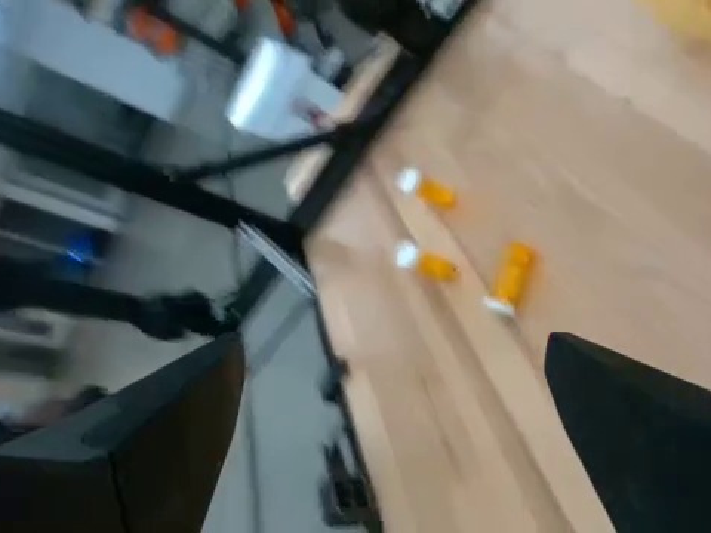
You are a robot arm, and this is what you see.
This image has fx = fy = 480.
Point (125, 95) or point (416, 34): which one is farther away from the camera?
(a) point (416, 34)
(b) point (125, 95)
b
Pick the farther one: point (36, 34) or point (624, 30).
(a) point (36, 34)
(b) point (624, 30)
a
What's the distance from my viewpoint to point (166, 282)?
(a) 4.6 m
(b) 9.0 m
a
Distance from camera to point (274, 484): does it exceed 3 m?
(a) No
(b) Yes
a
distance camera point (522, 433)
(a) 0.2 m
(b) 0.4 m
b
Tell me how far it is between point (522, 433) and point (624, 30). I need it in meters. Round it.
0.4 m
